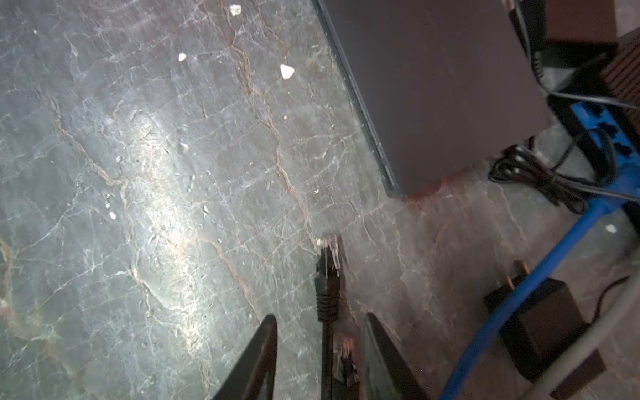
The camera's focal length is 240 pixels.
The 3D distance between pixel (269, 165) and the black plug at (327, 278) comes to 0.071 m.
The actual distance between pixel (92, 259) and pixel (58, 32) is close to 0.126 m.
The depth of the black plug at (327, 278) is 0.137 m.
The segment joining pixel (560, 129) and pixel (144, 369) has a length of 0.299 m.
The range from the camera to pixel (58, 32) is 0.135 m.
